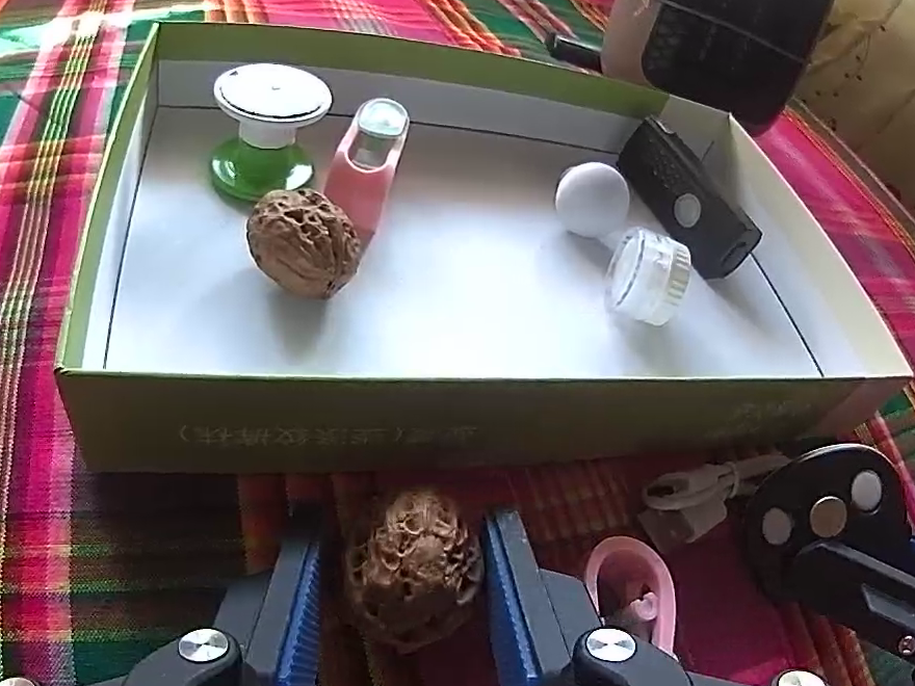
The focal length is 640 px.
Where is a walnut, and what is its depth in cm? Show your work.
Location: (416, 571)
Endpoints: (351, 607), (472, 534)
Apparent span = sqrt((472 - 351)^2 + (607 - 534)^2) = 141 px
Physical span: about 2.5 cm
Depth = focal length * physical span / apparent span = 640 * 2.5 / 141 = 11.3 cm
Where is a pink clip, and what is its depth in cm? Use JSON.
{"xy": [636, 580], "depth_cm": 12.5}
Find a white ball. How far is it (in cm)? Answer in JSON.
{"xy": [590, 200], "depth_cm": 20.0}
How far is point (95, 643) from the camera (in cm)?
10.4
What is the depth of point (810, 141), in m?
0.386
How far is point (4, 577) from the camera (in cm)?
10.6
